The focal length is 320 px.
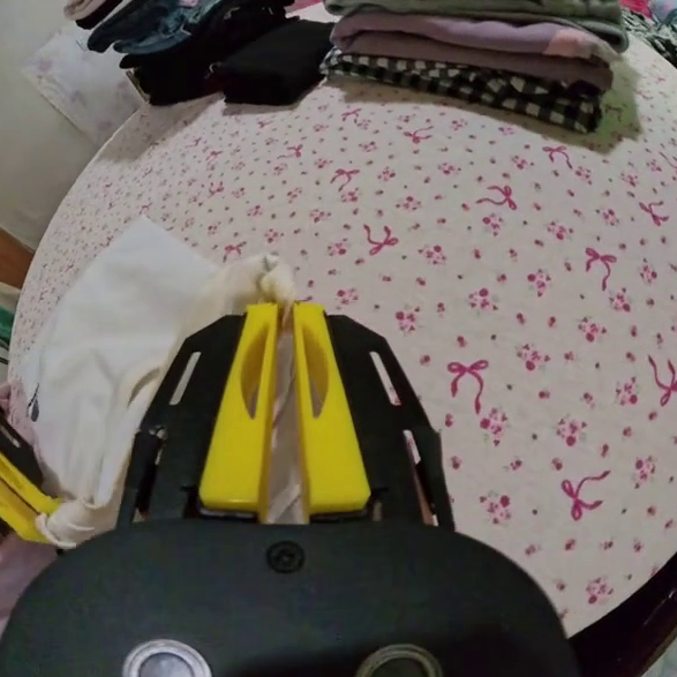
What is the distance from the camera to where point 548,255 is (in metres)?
0.240

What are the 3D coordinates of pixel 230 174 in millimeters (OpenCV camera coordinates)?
(-153, -241, 417)

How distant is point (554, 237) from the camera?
24.4 cm

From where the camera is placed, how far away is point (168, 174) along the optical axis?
489 mm

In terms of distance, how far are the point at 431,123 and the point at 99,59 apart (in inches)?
99.37

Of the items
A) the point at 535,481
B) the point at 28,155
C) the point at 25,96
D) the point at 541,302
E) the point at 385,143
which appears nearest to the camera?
the point at 535,481

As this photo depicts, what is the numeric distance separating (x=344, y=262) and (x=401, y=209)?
0.079 m

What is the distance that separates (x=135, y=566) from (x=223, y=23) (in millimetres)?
821

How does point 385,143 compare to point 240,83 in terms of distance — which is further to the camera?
point 240,83

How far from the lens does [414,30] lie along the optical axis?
29.4 cm

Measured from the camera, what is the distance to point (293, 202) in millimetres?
349

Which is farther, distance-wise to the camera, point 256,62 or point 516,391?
point 256,62

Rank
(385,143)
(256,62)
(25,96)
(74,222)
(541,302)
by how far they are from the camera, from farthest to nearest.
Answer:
(25,96) > (74,222) > (256,62) > (385,143) > (541,302)

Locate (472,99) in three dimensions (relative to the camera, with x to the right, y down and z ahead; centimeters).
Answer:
(18.6, -29.3, 33.0)

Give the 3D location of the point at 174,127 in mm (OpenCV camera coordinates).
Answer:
(-368, -495, 587)

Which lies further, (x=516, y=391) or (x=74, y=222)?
(x=74, y=222)

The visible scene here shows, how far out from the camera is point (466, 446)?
0.688 feet

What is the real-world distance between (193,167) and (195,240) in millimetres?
196

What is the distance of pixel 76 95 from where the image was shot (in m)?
1.315

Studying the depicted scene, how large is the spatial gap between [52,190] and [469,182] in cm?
277.8

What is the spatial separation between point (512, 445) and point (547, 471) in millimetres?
31

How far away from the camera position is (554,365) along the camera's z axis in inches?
8.29

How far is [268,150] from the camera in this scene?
0.411 meters
